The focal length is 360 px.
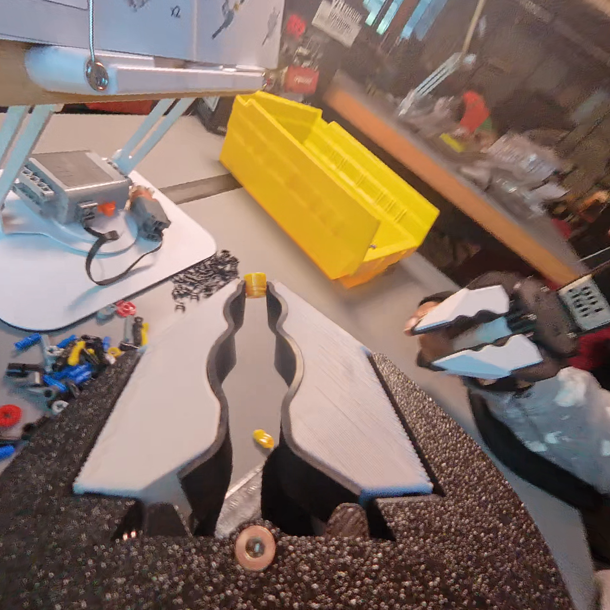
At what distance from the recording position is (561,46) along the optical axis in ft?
16.186

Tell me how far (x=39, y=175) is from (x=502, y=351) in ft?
1.248

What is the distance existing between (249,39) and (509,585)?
340 mm

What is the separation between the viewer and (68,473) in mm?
59

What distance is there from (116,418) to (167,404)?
0.011 meters

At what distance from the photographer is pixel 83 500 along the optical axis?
0.056 m

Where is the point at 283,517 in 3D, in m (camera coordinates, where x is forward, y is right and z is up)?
(0.228, -0.016, -0.141)

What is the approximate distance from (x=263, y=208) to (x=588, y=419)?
1.472ft

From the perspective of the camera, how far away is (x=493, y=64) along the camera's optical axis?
453.0cm

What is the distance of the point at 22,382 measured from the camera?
0.191 metres

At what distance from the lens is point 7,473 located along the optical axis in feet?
0.191

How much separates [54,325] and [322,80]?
2.023 ft

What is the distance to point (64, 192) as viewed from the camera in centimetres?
25.8

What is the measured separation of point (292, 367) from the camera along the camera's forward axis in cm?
9.9

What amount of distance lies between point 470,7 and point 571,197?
2872mm

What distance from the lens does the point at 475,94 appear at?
400.3cm

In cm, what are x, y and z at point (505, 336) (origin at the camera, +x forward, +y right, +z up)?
(30.3, 15.3, -2.7)

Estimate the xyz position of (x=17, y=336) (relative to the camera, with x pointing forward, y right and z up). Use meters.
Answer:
(0.209, -0.188, -0.021)
